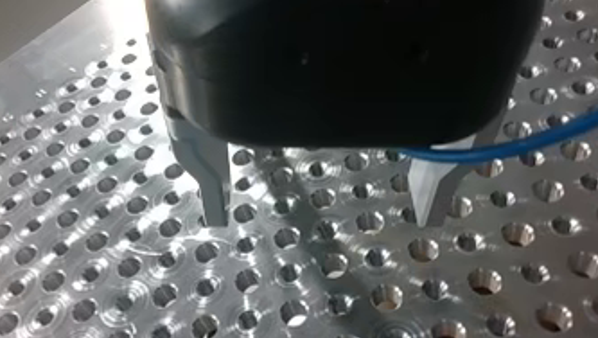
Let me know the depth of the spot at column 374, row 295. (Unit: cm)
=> Approximately 16.5 centimeters.
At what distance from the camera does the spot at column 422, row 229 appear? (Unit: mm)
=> Close to 177 millimeters.
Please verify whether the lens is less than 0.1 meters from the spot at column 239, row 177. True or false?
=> false
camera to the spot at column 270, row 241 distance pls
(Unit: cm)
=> Somewhere near 18.5 centimeters.
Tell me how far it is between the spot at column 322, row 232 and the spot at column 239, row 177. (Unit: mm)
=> ~43 millimeters
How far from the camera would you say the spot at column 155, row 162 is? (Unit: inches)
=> 8.7 inches, roughly.
